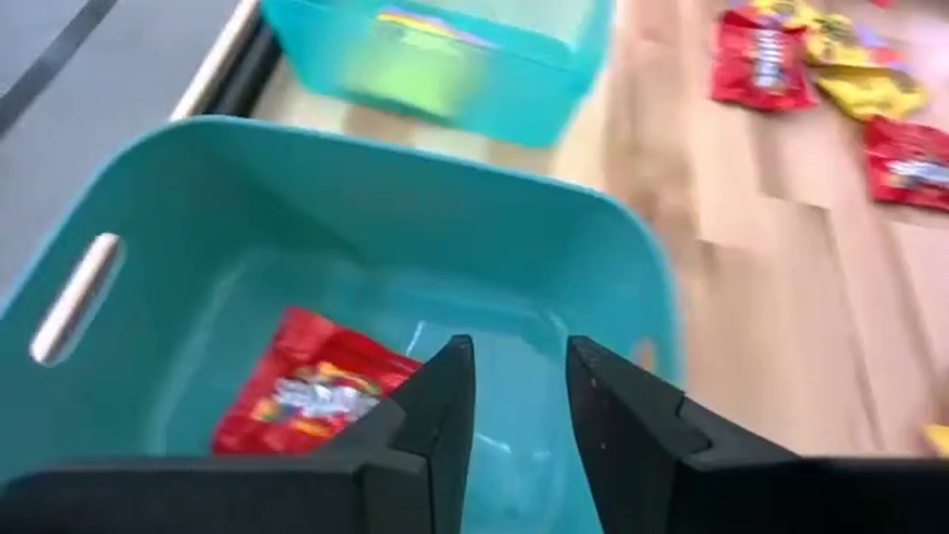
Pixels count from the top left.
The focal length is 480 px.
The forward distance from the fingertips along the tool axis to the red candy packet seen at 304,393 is 7.3cm.
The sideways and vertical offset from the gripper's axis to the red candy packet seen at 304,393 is 8.3cm left and 6.0cm down.
